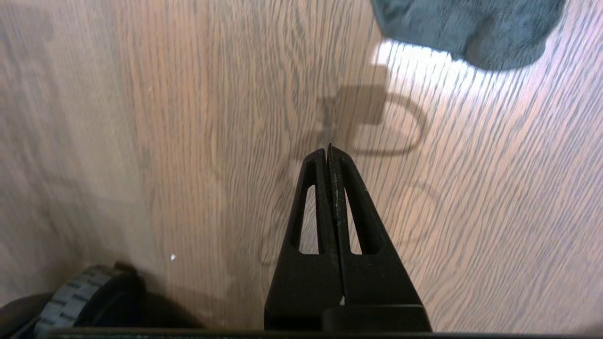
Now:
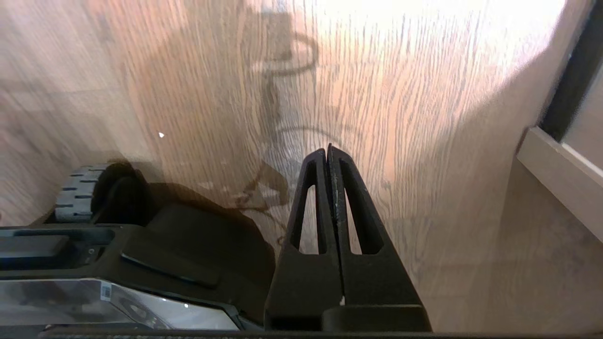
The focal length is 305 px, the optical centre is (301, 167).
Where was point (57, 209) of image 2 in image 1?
[38, 322]
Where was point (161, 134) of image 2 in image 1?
[172, 257]
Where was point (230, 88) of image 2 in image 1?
[252, 241]
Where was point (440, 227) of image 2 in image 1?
out of view
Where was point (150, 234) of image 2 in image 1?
out of view
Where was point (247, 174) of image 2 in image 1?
[249, 318]
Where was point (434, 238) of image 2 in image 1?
out of view
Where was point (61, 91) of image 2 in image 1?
[92, 194]
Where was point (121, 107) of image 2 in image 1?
[142, 223]
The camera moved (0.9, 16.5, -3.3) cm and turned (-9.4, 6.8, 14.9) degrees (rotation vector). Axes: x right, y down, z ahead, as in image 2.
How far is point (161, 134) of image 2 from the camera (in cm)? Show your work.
Same point in image 1: (172, 257)
Lens distortion: small
Corrected for the turn = (172, 257) rotated by (9.4, -6.8, -14.9) degrees = (156, 243)
Parallax in y = 243 - 134 = 109 px
Pixels from centre = 243 - 167 = 76 px
Depth = (focal length * move down - pixels from centre * move ahead) / parallax = (305 * 16.5 - 76 * (-3.3)) / 109 = (5032.5 - (-250.8)) / 109 = 5283.3 / 109 = 48.5 cm
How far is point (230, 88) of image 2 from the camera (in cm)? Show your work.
Same point in image 1: (252, 241)
Lens distortion: small
Corrected for the turn = (252, 241) rotated by (9.4, -6.8, -14.9) degrees = (231, 206)
Parallax in y = 206 - 88 = 118 px
Pixels from centre = 206 - 167 = 39 px
Depth = (focal length * move down - pixels from centre * move ahead) / parallax = (305 * 16.5 - 39 * (-3.3)) / 118 = (5032.5 - (-128.7)) / 118 = 5161.2 / 118 = 43.7 cm
